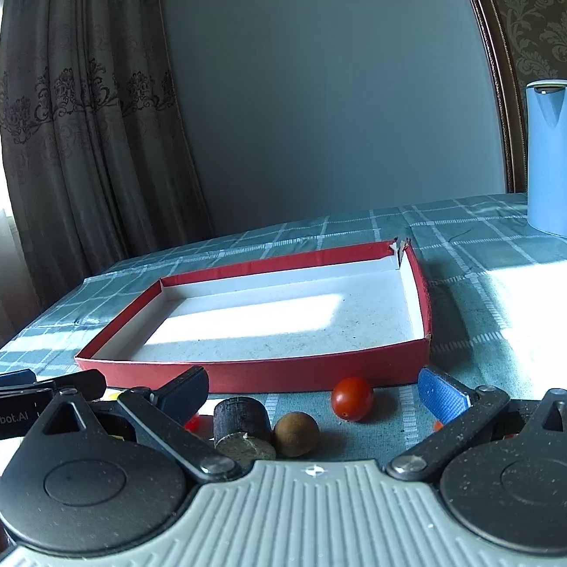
Horizontal move in the image needed to bring the dark cylinder to the tall blue kettle: right.
Left/right direction to push the brown round fruit at x=296, y=433 to the tall blue kettle: right.
Carrying the tall blue kettle to the shallow red box at x=274, y=373 means a horizontal move to the left in the frame.
